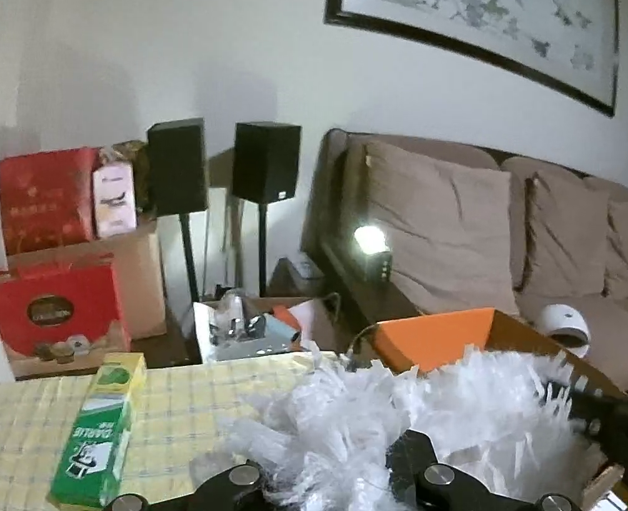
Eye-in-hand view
What distance is the brown sofa at (624, 314) from the camera at? Measure in meters. Digits only.
1.162
how far away is the green toothpaste carton at (99, 440) from the camera in this shot
Measure in meters. Digits only.
0.313
Depth-wise, the point at (403, 23) or the point at (205, 399): which comes first?
point at (205, 399)
